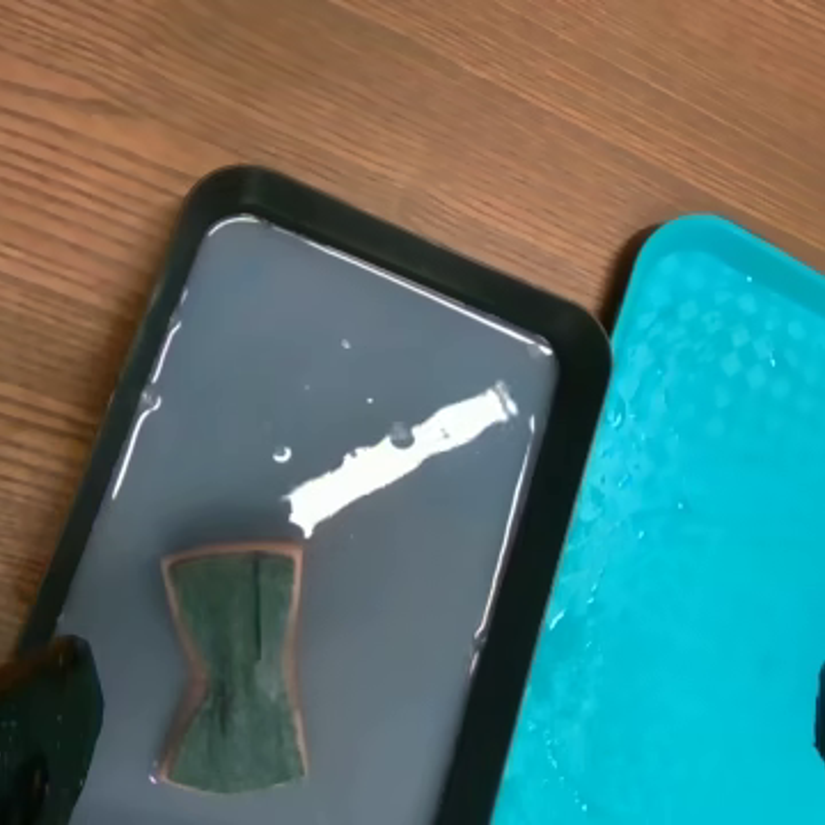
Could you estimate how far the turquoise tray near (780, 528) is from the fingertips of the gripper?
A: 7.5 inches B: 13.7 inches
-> B
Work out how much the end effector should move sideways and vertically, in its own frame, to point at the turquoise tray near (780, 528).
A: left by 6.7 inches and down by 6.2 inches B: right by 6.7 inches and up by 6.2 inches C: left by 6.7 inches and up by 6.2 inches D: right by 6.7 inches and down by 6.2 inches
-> D
